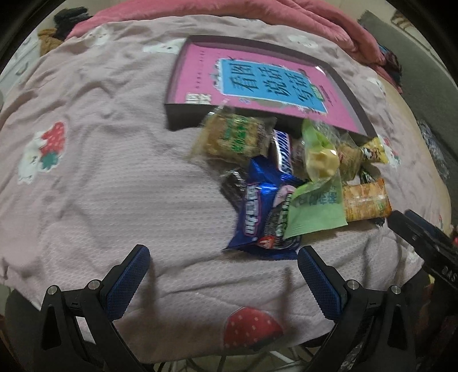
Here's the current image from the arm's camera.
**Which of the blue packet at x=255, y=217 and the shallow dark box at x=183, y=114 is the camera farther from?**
shallow dark box

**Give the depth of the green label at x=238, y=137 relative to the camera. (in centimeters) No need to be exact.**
14

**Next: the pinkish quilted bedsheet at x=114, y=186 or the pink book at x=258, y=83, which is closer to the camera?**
pinkish quilted bedsheet

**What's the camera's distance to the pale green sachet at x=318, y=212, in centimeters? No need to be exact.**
14

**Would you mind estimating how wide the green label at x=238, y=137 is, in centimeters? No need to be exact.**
2

